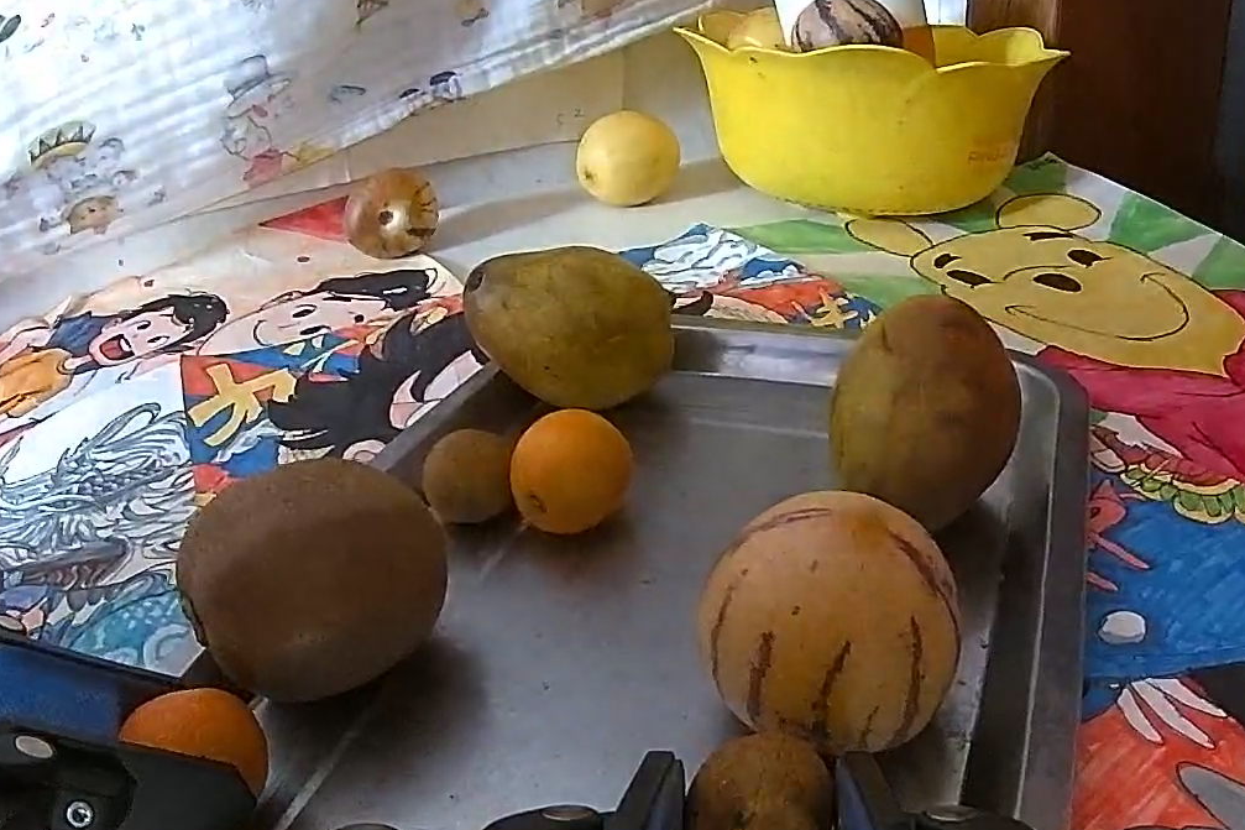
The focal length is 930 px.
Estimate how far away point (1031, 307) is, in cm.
38.1
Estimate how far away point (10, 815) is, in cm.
10.1
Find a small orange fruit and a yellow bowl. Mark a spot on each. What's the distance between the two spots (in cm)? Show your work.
Small orange fruit: pixel (573, 463), depth ~ 24.0 cm
Yellow bowl: pixel (833, 128), depth ~ 41.3 cm
Offset in the image plane ~ 20.0 cm
Depth offset = 41.3 - 24.0 = 17.3 cm
Distance = sqrt(offset in the image plane**2 + depth offset**2) = sqrt(20.0**2 + 17.3**2) = 26.4 cm
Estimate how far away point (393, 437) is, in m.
0.302
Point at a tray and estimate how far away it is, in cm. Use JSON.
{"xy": [559, 669], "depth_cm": 21.1}
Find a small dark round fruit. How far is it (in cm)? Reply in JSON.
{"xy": [764, 797], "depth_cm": 13.5}
